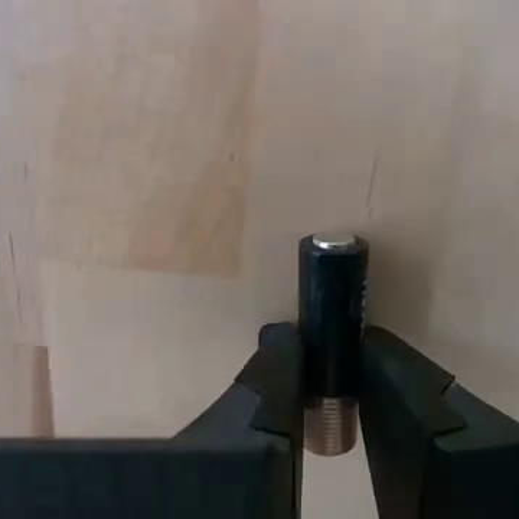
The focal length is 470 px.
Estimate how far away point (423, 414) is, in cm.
6.5
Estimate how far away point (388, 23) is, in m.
0.081
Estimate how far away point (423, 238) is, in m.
0.095
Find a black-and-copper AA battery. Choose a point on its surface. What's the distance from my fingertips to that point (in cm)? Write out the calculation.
Where the fingertips would meet: pixel (336, 345), depth ≈ 11.0 cm
Black-and-copper AA battery: pixel (333, 253), depth ≈ 8.6 cm
Ahead = object depth − fingertip depth = 8.6 − 11.0 = -2.4 cm
Right of the fingertips ≈ -0.3 cm
Down from the fingertips ≈ -2.1 cm
Distance = √(ahead² + right² + down²) = √((-2.4)² + (-0.3)² + (-2.1)²) = 3.2 cm
